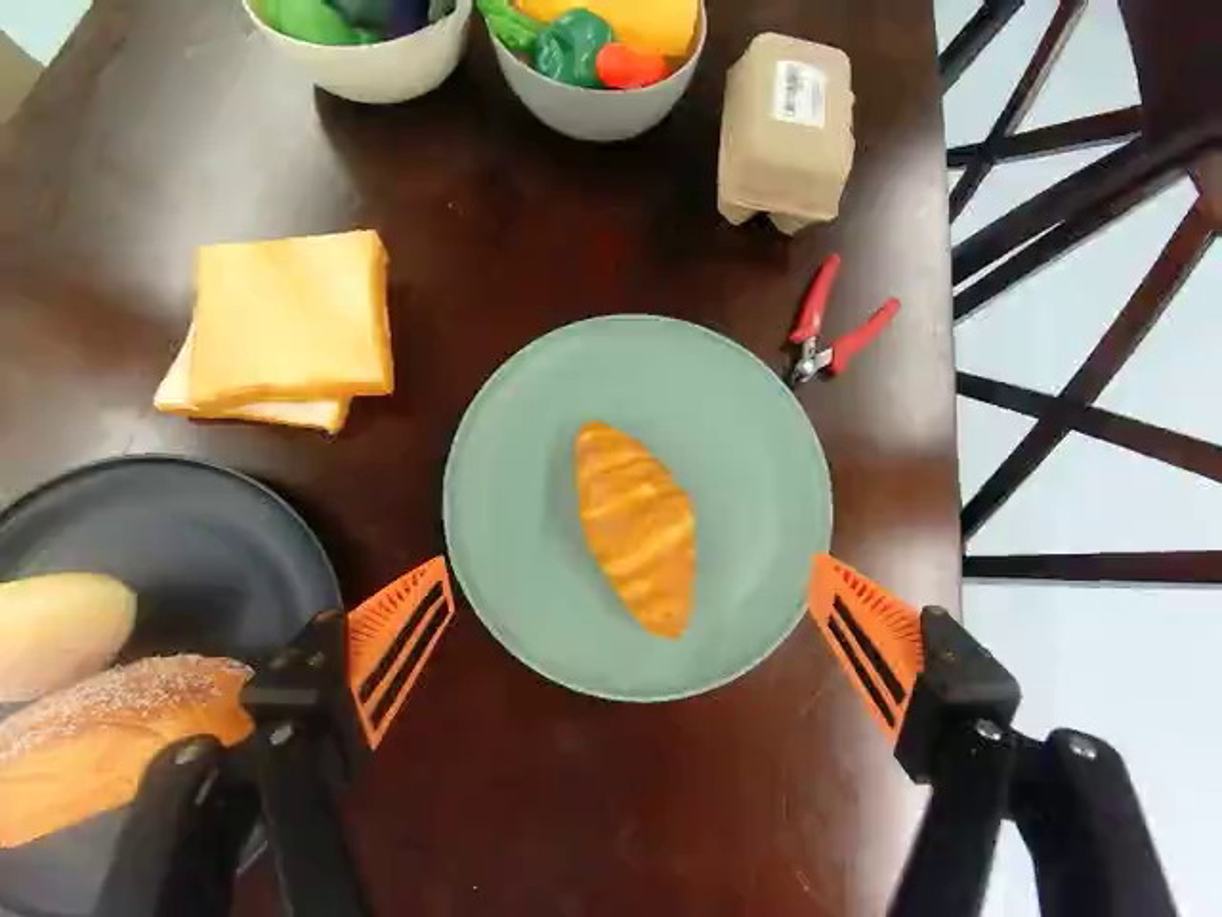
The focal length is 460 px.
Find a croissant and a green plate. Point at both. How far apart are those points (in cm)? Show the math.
Croissant: at (634, 528), depth ≈ 26.8 cm
Green plate: at (514, 461), depth ≈ 30.9 cm
Difference across the image ≈ 9.1 cm
Depth difference = 30.9 - 26.8 = 4.1 cm
Distance = sqrt(difference across the image^2 + depth difference^2) = sqrt(9.1^2 + 4.1^2) = 10.0 cm
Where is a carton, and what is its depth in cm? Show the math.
Pixel: (785, 128)
Edges: (720, 127), (854, 142)
Apparent size = sqrt((854 - 720)^2 + (142 - 127)^2) = 135 px
Actual size ≈ 10.0 cm
Depth = focal length * actual size / apparent size = 460 * 10.0 / 135 = 34.1 cm
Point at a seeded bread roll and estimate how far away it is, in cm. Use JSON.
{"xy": [117, 736], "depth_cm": 20.4}
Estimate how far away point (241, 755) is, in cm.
10.5
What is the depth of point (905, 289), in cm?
38.4
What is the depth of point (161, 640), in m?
0.270
